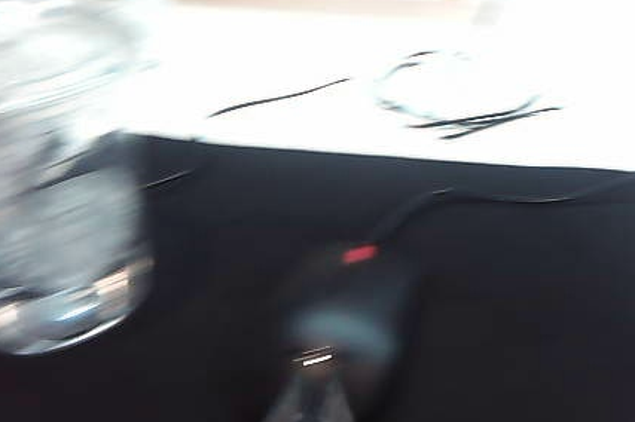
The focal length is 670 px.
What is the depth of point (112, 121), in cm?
25.5
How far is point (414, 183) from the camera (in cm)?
40.1
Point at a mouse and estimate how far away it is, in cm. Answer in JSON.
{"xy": [351, 296], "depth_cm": 28.0}
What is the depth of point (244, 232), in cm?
36.0
